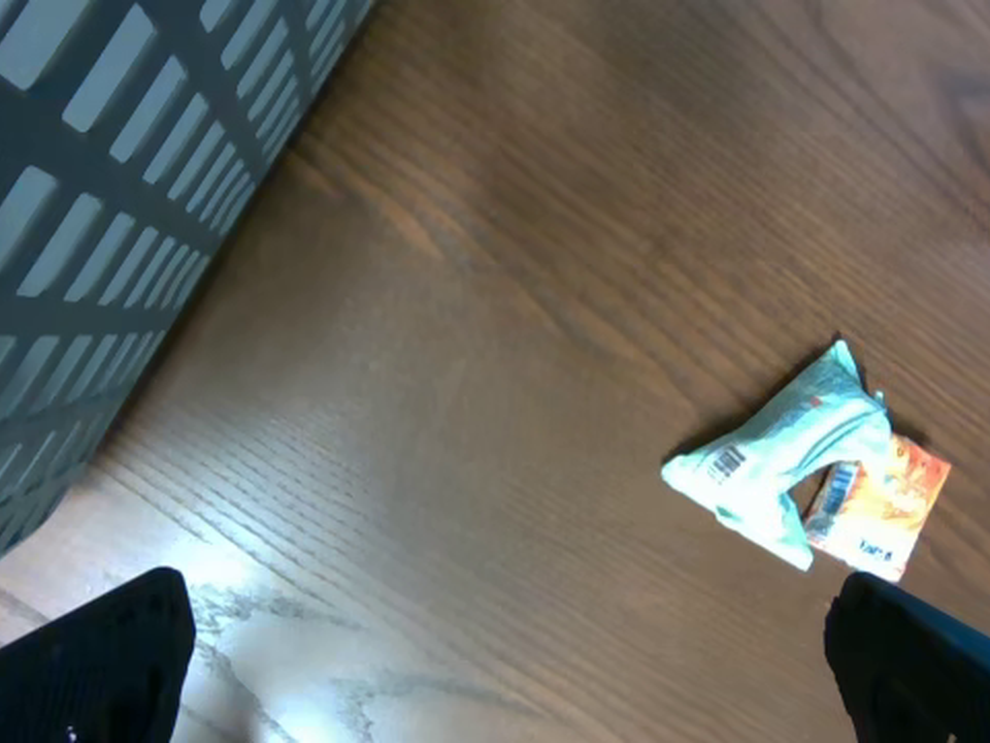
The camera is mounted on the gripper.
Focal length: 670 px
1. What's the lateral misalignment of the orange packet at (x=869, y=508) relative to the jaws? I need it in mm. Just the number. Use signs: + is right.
195
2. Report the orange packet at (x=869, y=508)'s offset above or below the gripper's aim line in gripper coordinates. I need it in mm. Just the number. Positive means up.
-150
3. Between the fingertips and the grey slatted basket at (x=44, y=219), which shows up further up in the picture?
The grey slatted basket at (x=44, y=219).
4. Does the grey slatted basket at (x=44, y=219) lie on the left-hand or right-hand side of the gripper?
left
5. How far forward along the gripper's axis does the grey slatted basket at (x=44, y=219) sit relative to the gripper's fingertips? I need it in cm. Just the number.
6.9
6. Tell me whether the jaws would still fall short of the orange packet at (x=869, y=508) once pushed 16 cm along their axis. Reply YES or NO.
YES.
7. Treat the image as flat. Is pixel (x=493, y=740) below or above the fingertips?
Below.
